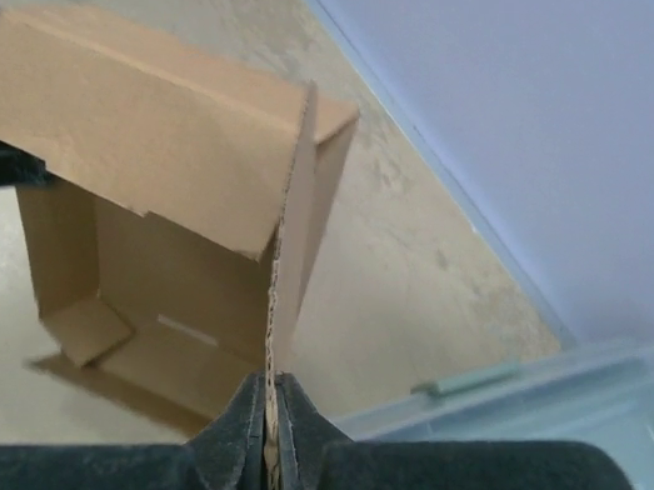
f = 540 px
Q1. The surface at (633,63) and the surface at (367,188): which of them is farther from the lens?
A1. surface at (367,188)

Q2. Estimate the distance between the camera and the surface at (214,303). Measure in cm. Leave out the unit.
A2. 46.1

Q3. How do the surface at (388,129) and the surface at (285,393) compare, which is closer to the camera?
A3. surface at (285,393)

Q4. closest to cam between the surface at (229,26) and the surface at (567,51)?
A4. surface at (567,51)

